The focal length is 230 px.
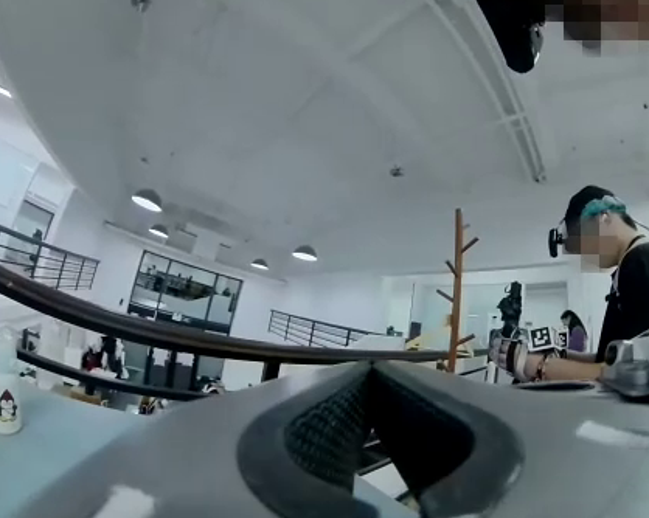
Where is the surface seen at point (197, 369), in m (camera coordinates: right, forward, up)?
(-4.229, 7.172, -3.603)

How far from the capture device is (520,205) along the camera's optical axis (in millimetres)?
2625

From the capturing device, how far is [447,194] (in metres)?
3.647

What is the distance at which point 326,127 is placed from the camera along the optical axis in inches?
120.00

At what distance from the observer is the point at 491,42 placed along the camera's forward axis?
3.731ft

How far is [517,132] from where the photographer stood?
193.1 cm

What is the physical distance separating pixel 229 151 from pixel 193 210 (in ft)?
9.539

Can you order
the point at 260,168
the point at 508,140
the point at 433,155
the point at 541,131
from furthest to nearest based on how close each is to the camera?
the point at 260,168 → the point at 433,155 → the point at 508,140 → the point at 541,131

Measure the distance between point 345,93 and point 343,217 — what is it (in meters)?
3.129

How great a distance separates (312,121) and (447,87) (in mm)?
1824

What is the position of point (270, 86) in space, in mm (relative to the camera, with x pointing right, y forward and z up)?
(-749, 2545, 2131)

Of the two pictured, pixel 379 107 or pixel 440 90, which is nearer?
pixel 440 90

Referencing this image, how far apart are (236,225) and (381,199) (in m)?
4.218

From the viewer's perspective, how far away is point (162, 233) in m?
5.557

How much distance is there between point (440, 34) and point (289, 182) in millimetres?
3519

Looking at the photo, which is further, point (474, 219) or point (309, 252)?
point (309, 252)

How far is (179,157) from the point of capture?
402.9cm

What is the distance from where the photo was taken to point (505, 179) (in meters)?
2.841

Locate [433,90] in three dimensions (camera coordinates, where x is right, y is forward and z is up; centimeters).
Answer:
(112.9, 202.4, 186.7)

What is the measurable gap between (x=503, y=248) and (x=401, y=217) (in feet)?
6.708

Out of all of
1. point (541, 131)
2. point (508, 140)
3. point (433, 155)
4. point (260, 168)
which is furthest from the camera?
point (260, 168)

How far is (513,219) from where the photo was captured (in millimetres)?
2701

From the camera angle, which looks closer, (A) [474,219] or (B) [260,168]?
(A) [474,219]
